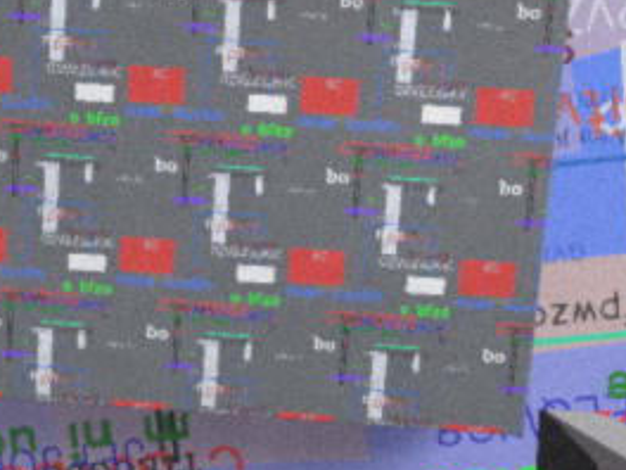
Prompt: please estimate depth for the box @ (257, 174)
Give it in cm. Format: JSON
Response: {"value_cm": 30.8}

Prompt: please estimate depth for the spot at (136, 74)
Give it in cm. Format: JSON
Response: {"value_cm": 29.9}

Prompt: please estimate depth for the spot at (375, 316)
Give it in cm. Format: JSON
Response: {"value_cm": 32.0}

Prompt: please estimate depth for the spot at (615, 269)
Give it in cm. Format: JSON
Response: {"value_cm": 36.7}

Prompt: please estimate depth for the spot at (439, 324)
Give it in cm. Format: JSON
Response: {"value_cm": 32.2}

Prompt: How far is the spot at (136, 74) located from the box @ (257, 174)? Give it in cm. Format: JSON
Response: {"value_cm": 5.7}

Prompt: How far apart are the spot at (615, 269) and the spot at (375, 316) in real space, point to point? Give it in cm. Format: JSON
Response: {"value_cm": 11.3}

